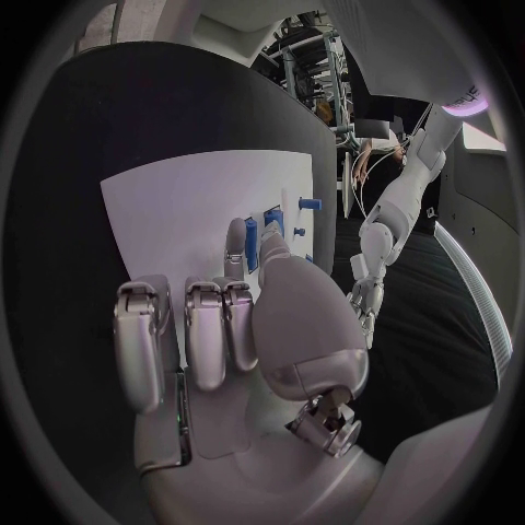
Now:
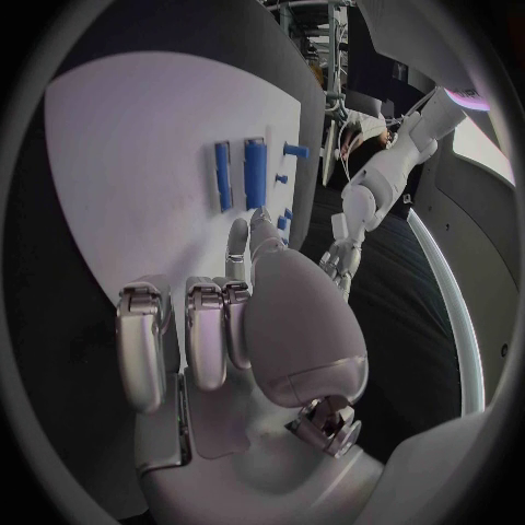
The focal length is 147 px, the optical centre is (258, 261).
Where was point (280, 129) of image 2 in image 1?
[294, 187]
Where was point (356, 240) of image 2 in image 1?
[377, 276]
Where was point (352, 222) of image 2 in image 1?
[371, 260]
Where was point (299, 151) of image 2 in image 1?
[313, 204]
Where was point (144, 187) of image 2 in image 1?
[187, 264]
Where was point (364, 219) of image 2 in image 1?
[382, 255]
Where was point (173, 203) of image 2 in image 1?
[208, 274]
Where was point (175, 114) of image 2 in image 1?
[205, 205]
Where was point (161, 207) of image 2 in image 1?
[199, 277]
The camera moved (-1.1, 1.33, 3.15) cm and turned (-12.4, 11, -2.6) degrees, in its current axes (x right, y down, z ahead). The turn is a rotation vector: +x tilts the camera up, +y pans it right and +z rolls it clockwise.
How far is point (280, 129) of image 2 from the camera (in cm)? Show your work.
In image 1: (294, 187)
Lens distortion: too large to triangulate
Depth ≈ 20.6 cm
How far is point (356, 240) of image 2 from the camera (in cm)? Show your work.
In image 1: (377, 276)
Lens distortion: too large to triangulate
Depth ≈ 32.2 cm
